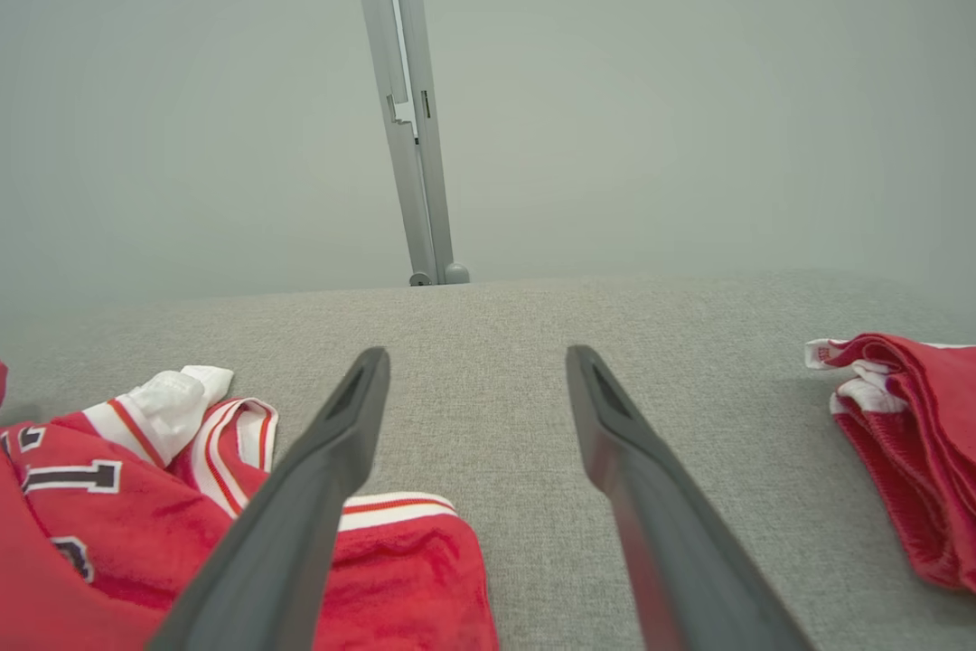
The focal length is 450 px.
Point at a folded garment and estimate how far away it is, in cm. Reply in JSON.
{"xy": [949, 452], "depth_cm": 16.0}
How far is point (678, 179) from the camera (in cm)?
62.9
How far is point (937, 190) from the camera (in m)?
0.59
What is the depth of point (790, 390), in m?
0.26
